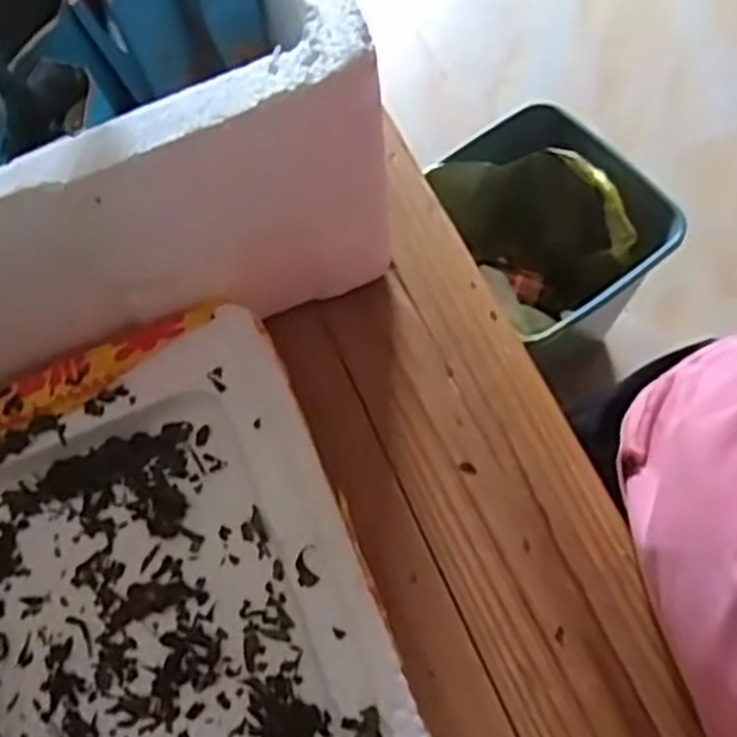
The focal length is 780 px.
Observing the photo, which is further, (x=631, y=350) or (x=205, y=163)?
(x=631, y=350)

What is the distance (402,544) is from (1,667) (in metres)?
0.192

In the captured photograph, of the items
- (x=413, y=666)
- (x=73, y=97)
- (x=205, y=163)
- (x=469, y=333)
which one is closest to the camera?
(x=205, y=163)

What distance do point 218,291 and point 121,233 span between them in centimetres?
7.3

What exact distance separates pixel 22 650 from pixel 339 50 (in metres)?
0.290

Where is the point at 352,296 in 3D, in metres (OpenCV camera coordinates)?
(-0.012, -0.039, 0.422)

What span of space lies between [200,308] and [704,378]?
24.8cm

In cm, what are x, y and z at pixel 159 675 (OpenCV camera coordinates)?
(-9.4, 13.4, 33.4)

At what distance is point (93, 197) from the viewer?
0.275 m

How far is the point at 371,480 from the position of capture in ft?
1.249

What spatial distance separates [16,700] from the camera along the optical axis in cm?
33.4

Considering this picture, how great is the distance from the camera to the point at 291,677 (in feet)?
1.083

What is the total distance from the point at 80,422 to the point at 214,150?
15.4 centimetres

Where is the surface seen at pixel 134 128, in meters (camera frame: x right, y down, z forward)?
(-0.086, -0.086, 0.272)

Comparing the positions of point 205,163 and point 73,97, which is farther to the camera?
point 73,97

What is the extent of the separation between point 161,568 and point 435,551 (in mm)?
127

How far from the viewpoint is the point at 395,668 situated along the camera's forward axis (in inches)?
12.00

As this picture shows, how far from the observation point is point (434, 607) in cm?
36.3

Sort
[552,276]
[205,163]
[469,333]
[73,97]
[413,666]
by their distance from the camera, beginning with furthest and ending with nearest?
[552,276], [469,333], [413,666], [73,97], [205,163]

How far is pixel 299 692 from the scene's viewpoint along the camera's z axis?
328 mm

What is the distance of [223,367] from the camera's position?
14.13 inches

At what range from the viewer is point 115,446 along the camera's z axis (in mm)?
370

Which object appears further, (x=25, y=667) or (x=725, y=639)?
(x=25, y=667)
